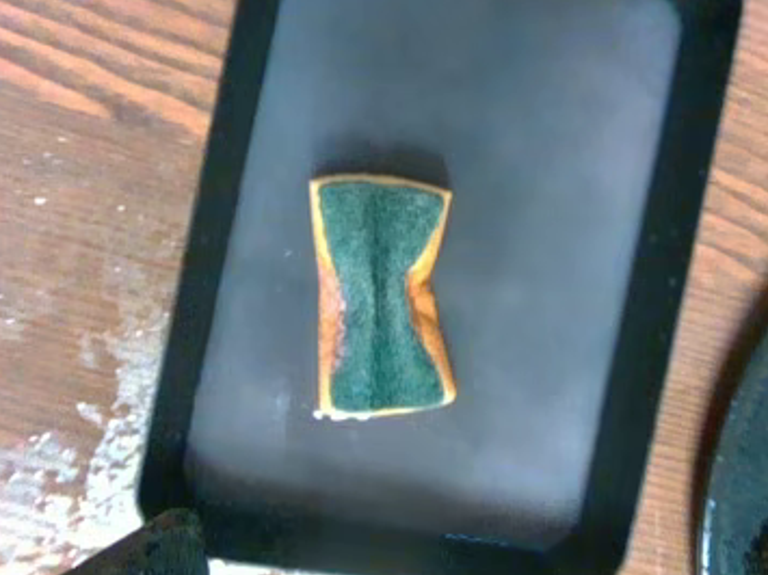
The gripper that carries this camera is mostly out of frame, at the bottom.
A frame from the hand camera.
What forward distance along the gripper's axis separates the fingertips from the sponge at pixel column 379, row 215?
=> 18.2cm
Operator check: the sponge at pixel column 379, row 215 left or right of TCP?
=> Left
